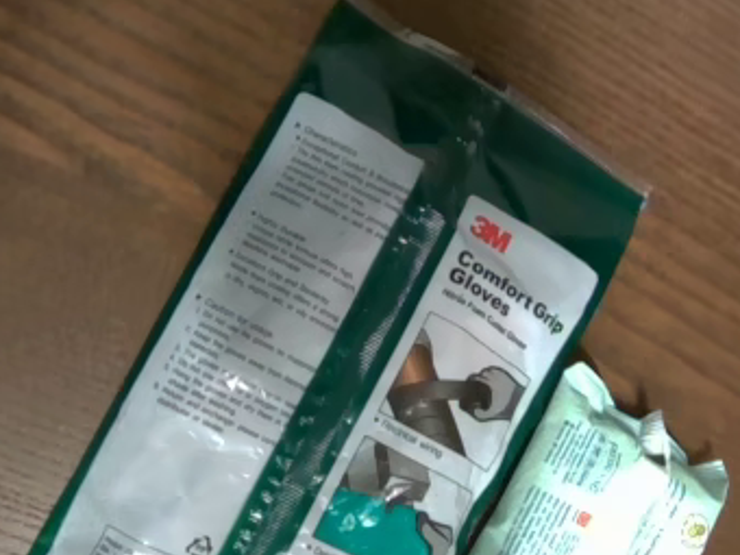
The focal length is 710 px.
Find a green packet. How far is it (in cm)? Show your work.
Location: (284, 488)
Edge pixels: (154, 327), (486, 509)
Size in pixels = sqrt((486 - 154)^2 + (509 - 327)^2) = 379 px
Real size ≈ 13.1 cm
Distance from the camera = focal length * real size / size in pixels = 710 * 13.1 / 379 = 24.5 cm
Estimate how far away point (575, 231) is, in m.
0.269
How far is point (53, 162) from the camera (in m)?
0.233
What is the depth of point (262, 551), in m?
0.235
